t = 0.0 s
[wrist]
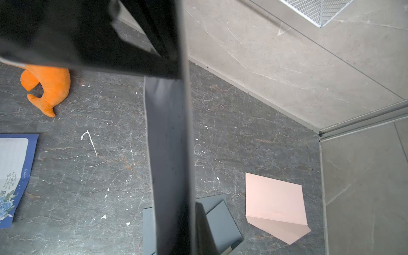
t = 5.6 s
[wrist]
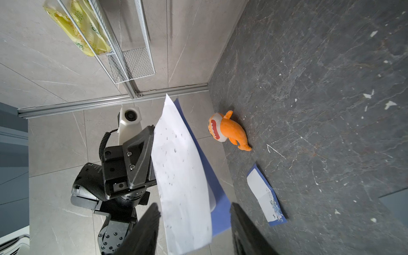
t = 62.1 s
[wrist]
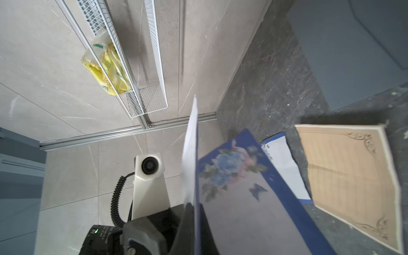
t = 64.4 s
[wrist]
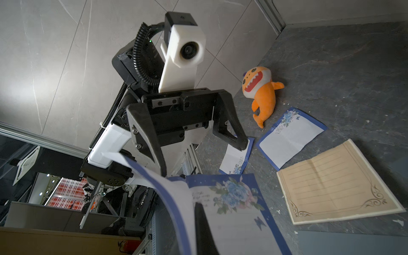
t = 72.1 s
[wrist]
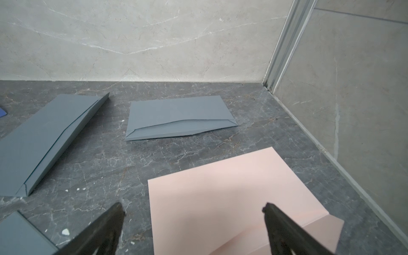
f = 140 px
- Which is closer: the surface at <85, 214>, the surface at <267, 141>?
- The surface at <85, 214>.
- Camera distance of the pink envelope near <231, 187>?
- ~20.2 cm.
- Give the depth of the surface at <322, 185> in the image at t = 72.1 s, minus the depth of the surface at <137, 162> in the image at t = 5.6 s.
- 3.3 cm.
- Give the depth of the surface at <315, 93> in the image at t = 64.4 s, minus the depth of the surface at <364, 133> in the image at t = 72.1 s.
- 15.6 cm.
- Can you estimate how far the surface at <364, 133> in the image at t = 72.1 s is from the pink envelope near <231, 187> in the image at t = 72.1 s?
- ~28.9 cm.
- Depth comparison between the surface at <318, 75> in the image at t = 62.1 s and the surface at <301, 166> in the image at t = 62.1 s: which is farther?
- The surface at <301, 166> in the image at t = 62.1 s.
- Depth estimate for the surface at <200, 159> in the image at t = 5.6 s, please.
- ~10.9 cm.
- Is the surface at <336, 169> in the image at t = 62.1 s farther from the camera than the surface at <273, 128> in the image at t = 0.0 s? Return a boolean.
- False
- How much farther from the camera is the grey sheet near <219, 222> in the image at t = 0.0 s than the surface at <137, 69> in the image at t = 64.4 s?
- 16.2 cm.
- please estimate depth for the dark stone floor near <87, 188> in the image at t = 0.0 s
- ~31.7 cm.
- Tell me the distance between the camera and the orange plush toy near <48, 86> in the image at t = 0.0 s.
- ~32.7 cm.
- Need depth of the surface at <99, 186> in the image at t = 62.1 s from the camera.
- ~69.3 cm.
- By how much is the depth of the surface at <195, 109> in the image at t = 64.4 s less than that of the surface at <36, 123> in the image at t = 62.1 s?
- 37.7 cm.
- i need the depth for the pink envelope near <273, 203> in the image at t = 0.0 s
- ~43.9 cm.
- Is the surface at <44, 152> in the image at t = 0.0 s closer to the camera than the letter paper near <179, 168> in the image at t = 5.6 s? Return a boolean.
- False
